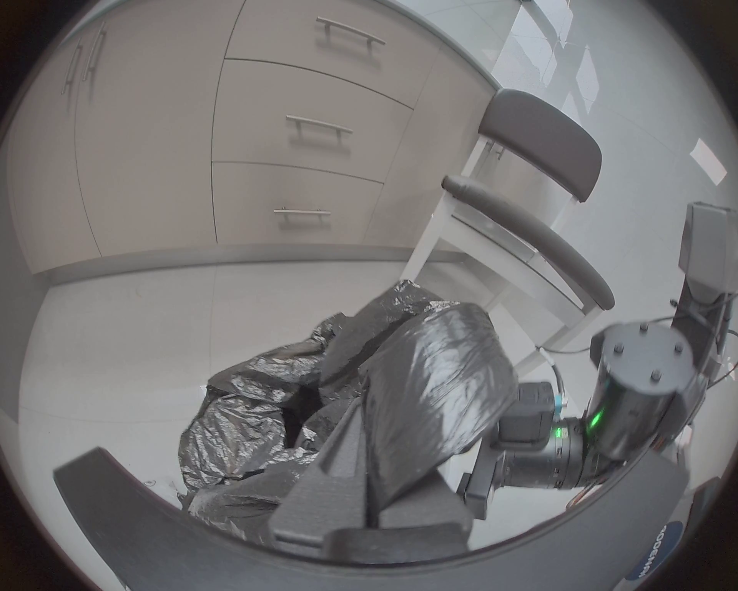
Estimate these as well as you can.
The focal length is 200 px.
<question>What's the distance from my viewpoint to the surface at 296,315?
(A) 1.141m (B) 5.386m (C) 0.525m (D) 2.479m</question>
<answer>C</answer>
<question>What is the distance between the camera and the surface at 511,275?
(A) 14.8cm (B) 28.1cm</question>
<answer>B</answer>
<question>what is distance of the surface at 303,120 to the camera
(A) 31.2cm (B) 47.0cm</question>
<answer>A</answer>
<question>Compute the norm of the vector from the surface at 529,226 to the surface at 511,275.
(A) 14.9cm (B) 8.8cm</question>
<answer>B</answer>
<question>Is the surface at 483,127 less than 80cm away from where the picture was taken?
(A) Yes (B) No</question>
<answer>A</answer>
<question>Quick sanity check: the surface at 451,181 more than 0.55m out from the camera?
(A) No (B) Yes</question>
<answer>A</answer>
